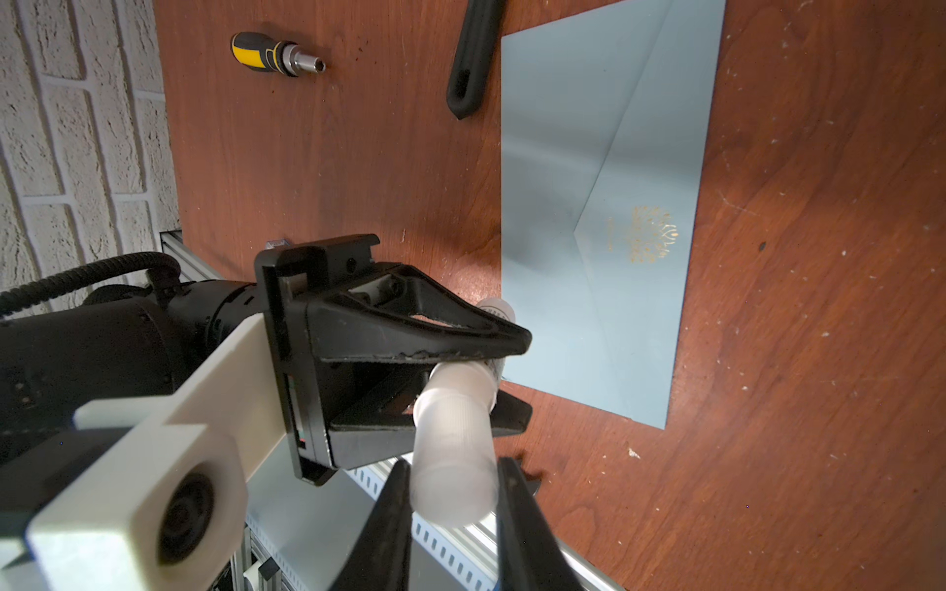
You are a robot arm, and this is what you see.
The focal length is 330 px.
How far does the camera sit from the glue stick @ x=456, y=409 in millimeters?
100
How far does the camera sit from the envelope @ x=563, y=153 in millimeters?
201
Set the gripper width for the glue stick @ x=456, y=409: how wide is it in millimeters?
22
